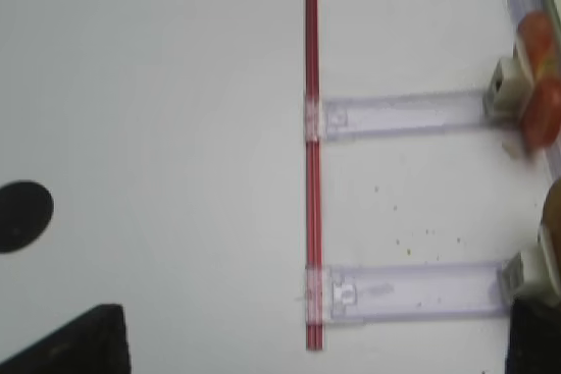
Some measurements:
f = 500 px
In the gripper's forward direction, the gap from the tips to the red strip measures 25.9 cm.
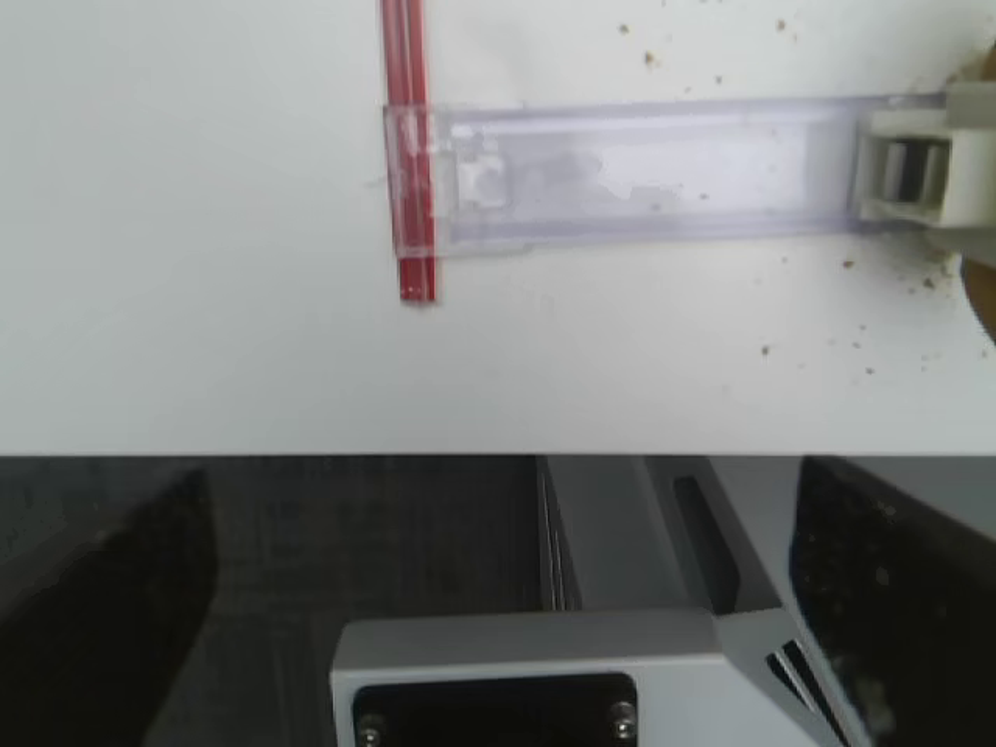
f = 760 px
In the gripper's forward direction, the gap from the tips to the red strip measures 10.4 cm.
